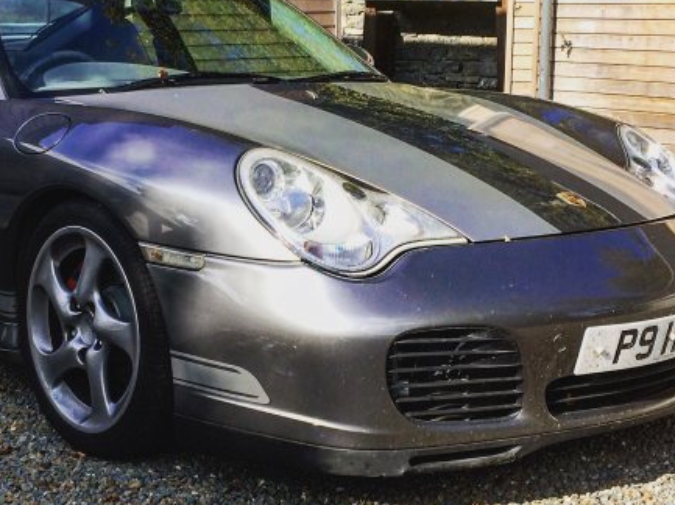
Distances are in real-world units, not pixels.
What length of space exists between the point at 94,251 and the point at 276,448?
2.41ft

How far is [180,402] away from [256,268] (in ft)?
1.42

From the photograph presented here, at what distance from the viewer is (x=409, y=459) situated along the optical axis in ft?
9.30

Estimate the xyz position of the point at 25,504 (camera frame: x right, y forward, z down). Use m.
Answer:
(-0.77, 2.97, 0.63)

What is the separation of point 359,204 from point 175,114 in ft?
2.16

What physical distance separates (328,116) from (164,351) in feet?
2.78

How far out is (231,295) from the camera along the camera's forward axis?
9.23 ft

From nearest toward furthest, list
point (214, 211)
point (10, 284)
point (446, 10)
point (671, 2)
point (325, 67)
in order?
point (214, 211) < point (10, 284) < point (325, 67) < point (671, 2) < point (446, 10)

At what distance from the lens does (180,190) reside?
2.94m

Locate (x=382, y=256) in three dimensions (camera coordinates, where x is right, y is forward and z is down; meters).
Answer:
(0.10, 2.79, 0.01)

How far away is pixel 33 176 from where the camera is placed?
10.7 feet

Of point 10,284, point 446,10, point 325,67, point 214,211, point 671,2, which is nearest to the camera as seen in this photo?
point 214,211

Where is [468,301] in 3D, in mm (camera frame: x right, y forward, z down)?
(295, 2763, 111)

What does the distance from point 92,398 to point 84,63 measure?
1.06 m

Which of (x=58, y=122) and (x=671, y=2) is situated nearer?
(x=58, y=122)

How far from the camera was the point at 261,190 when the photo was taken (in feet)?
9.50

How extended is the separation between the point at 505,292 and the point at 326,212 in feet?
1.48

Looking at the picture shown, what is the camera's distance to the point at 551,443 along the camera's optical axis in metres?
2.94

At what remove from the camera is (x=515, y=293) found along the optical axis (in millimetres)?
2806

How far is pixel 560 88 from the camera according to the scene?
10223 mm

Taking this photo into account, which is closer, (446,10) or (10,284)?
(10,284)

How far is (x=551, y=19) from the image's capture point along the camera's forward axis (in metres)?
10.1

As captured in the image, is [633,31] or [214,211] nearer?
[214,211]
